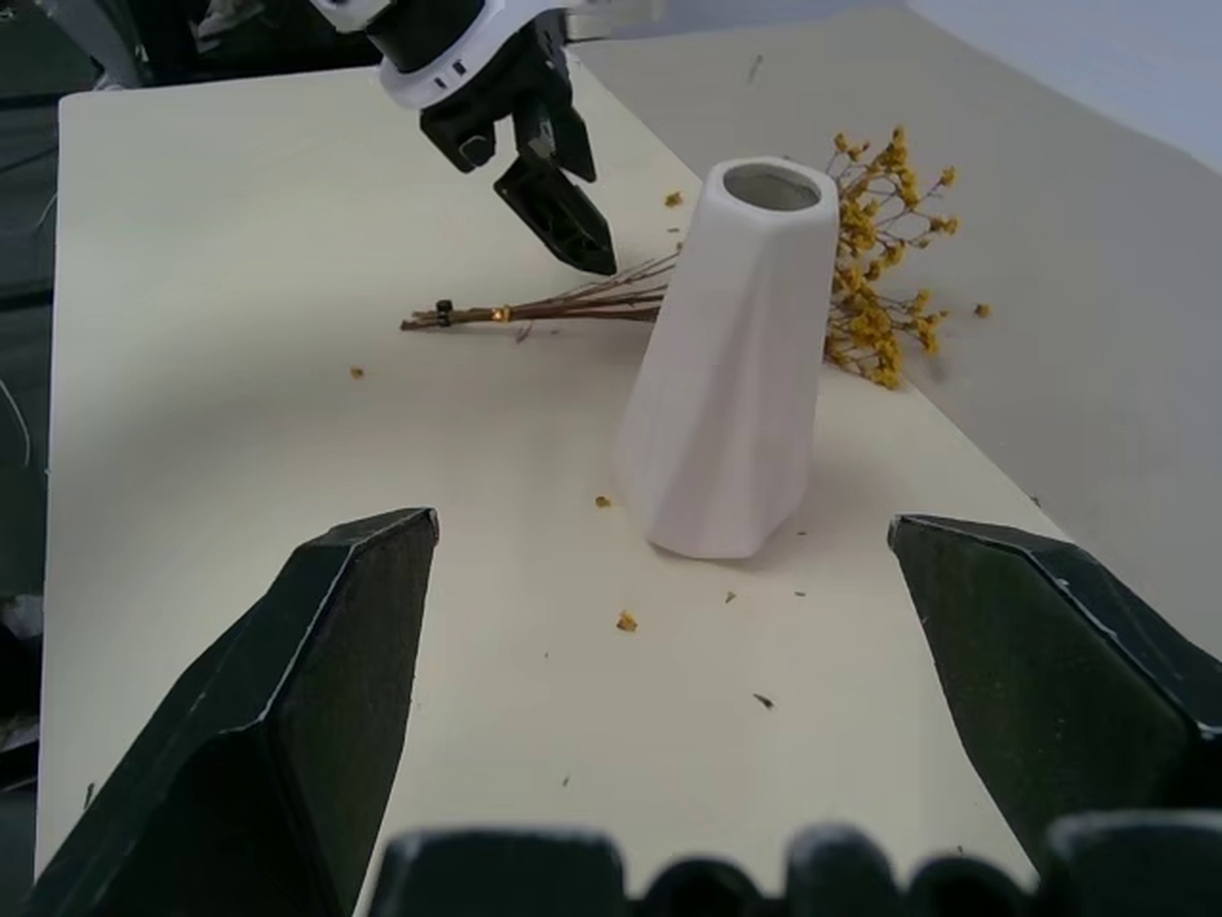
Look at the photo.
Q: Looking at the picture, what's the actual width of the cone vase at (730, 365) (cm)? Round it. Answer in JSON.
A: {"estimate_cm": 6}
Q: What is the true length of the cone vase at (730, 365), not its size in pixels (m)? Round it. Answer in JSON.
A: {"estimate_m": 0.15}
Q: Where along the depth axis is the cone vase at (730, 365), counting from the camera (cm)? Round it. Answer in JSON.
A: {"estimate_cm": 25}
